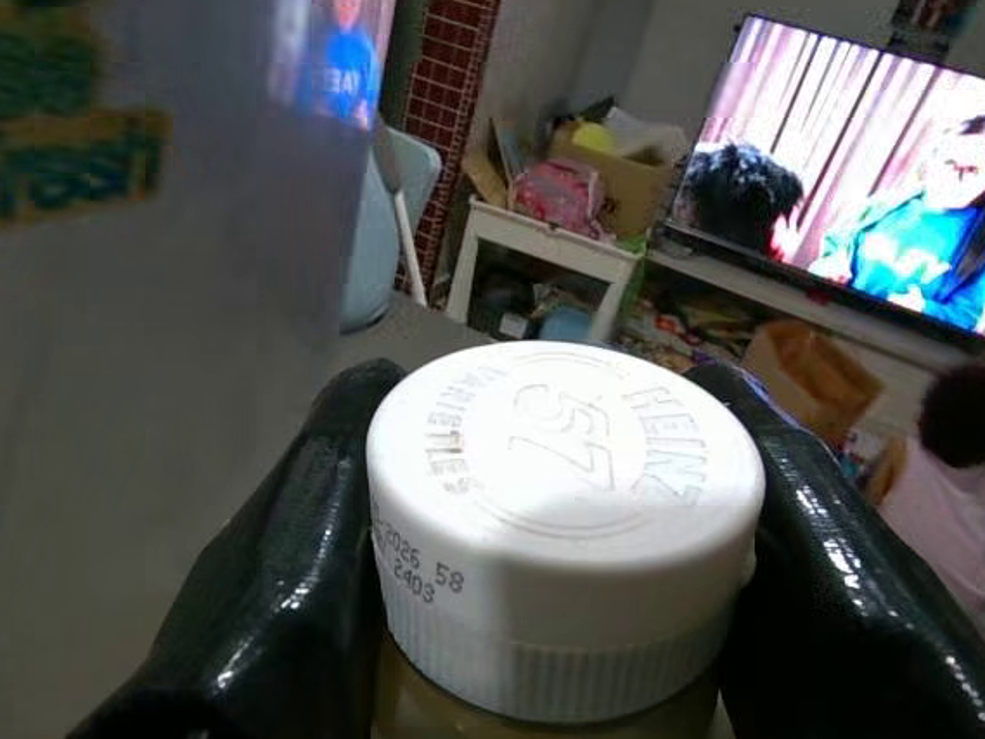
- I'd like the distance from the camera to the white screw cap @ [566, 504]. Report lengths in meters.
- 0.059m.
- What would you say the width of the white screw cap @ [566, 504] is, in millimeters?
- 34mm.
